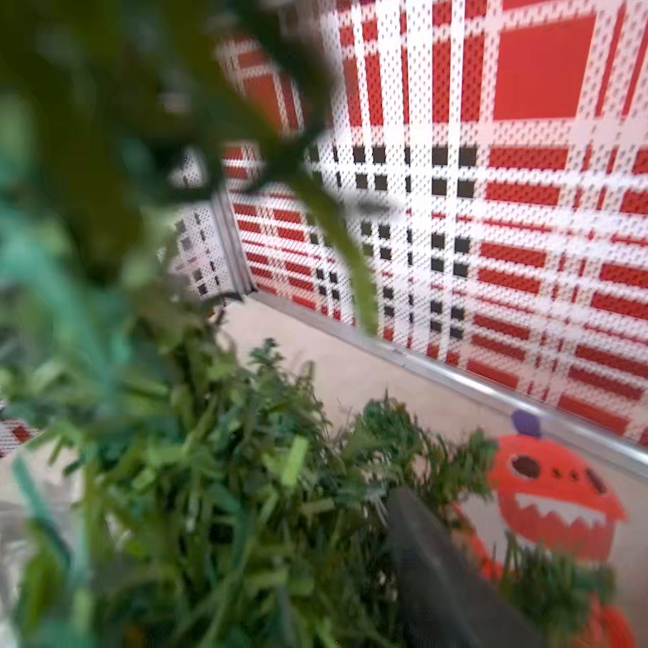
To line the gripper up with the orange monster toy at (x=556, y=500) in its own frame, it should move 21 cm right and 16 cm down.
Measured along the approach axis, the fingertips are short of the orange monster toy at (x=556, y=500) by 13 cm.
